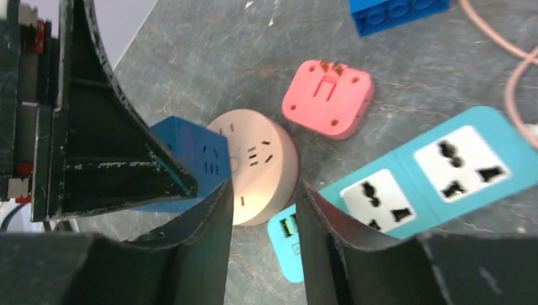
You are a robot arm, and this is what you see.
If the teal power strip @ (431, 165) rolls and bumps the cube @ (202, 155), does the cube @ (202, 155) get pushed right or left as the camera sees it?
left
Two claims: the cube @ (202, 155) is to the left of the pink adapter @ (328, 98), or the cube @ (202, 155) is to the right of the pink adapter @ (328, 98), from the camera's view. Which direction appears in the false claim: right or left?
right
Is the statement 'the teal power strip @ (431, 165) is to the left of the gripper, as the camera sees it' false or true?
false
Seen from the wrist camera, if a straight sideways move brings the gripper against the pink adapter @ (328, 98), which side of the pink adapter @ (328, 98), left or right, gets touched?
left
